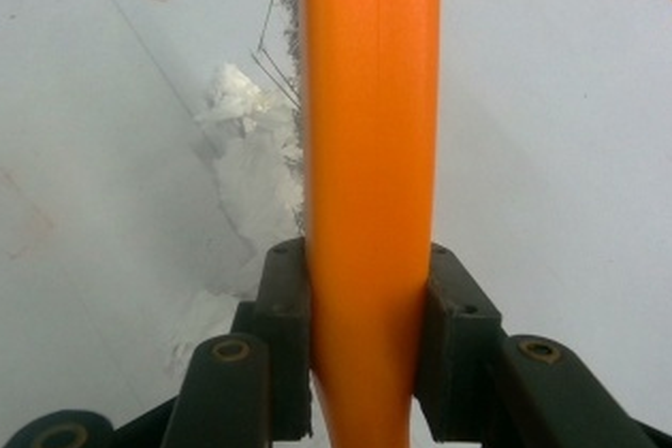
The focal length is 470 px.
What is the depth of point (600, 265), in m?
0.241
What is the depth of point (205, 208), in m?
0.229
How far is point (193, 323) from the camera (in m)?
0.214
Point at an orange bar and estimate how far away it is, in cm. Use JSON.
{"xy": [370, 33], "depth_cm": 7.2}
